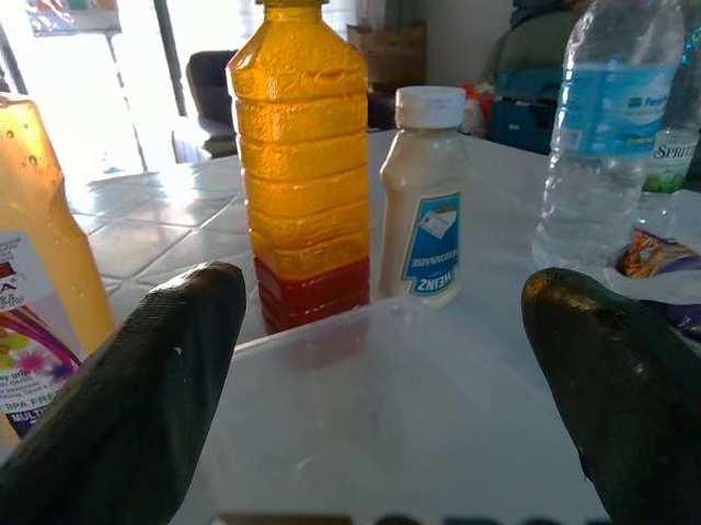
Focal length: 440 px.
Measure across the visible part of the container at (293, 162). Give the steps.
Physical span ~ 6.2 cm
Endpoints: (242, 168), (366, 155)
Apparent span = sqrt((366 - 242)**2 + (168 - 155)**2) = 125 px
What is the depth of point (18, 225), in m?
0.148
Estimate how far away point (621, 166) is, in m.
0.288
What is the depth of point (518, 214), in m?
0.450
